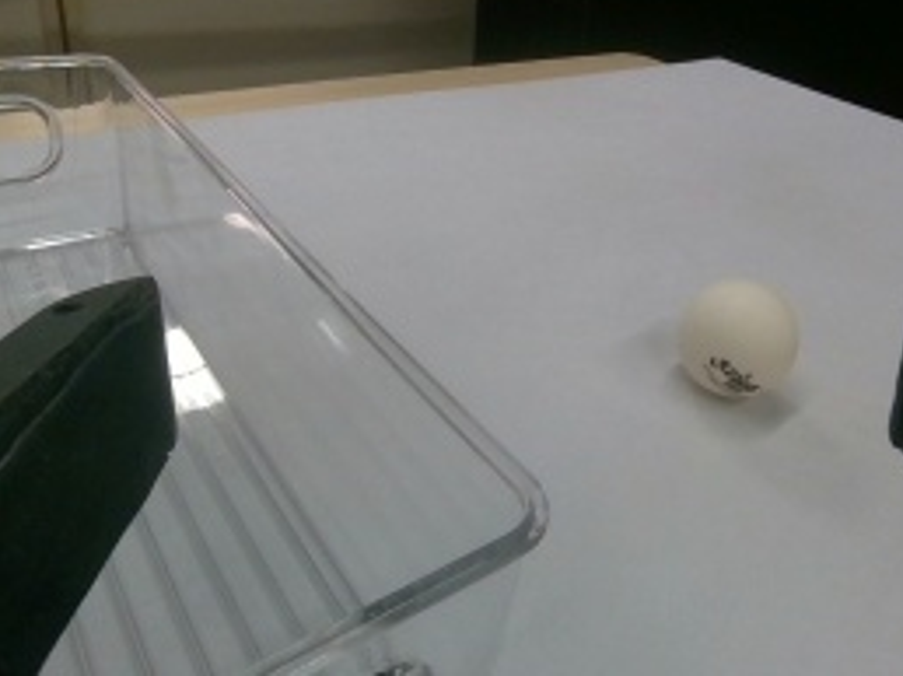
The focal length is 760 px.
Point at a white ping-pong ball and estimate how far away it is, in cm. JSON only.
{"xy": [740, 330], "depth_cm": 24.3}
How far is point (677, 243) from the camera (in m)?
0.366
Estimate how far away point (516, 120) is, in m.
0.491
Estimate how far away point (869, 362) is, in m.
0.296
